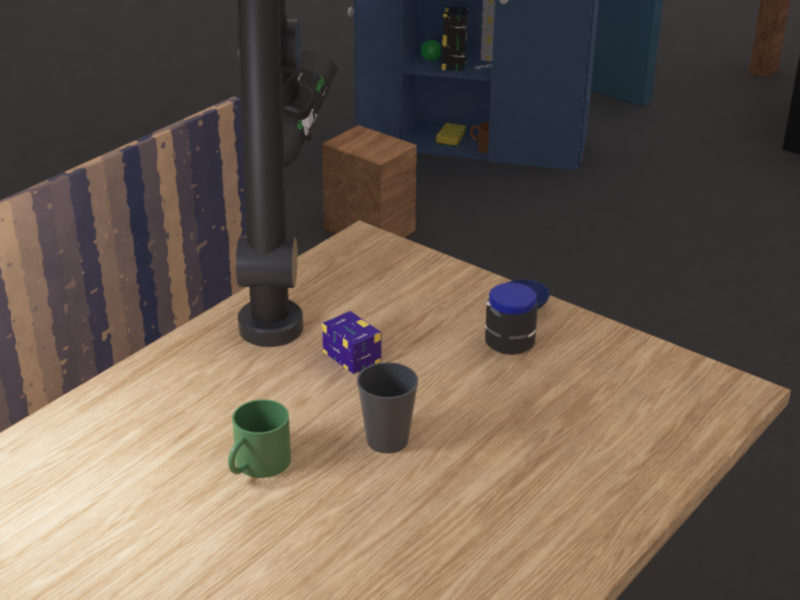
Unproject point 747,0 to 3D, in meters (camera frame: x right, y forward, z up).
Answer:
(1.477, 5.450, 1.273)

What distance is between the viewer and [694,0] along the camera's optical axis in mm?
5446

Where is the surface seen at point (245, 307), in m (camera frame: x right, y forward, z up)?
(-0.261, 2.167, -0.013)

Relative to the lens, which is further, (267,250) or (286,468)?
(267,250)

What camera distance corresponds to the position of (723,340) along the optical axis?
3276mm

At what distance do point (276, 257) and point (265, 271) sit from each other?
0.029 m

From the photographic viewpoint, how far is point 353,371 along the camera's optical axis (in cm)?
206.2

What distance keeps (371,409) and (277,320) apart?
34.5 cm

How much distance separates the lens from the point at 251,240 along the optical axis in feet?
6.759

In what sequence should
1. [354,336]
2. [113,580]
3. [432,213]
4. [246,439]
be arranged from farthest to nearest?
[432,213], [354,336], [246,439], [113,580]

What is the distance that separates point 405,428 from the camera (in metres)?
1.880

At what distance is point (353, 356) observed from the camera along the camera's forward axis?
2046 mm

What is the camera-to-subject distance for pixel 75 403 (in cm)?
199.6

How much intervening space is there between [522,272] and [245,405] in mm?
1795

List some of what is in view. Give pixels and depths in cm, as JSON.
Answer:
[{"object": "box", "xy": [352, 342], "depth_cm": 203.8}, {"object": "mug", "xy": [264, 446], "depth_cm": 181.9}]

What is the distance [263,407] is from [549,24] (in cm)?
229.3

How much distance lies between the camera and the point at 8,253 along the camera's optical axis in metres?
2.239

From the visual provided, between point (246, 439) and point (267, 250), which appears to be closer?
point (246, 439)
